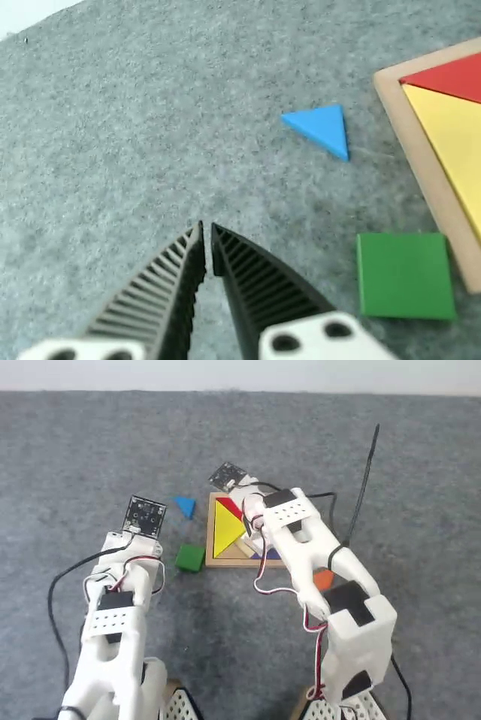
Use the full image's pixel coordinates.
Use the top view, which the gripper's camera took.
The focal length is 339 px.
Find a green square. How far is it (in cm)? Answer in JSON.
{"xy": [405, 274], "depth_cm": 14.6}
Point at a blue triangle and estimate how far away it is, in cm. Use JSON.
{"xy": [322, 128], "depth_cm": 18.7}
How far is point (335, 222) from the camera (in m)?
0.174
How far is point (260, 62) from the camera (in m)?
0.236
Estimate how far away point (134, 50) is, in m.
0.285
